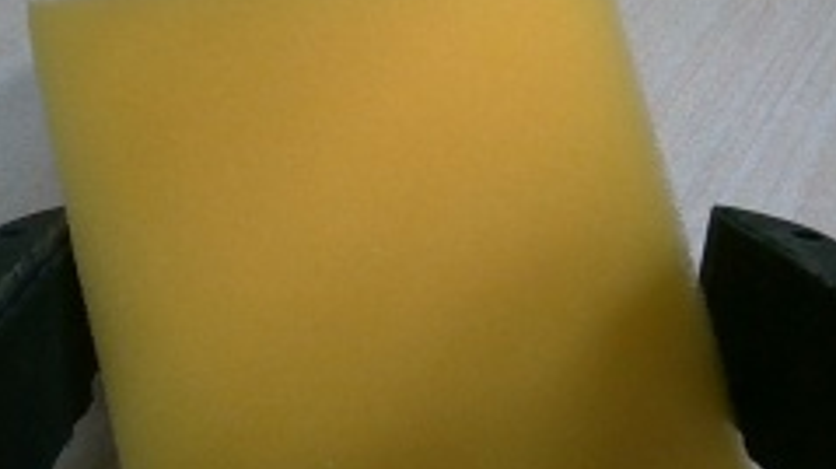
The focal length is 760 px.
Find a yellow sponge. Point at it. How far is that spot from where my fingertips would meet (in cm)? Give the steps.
Where the fingertips would meet: pixel (397, 239), depth ≈ 11.2 cm
Yellow sponge: pixel (397, 316), depth ≈ 7.7 cm
Forward = object depth - fingertip depth = 7.7 - 11.2 = -3.5 cm
Right of the fingertips ≈ -0.3 cm
Down from the fingertips ≈ 0.6 cm
Straight-line distance = √(forward² + right² + down²) = √((-3.5)² + (-0.3)² + 0.6²) = 3.6 cm
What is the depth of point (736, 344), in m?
0.085
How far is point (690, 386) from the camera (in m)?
0.080
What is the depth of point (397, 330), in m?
0.077
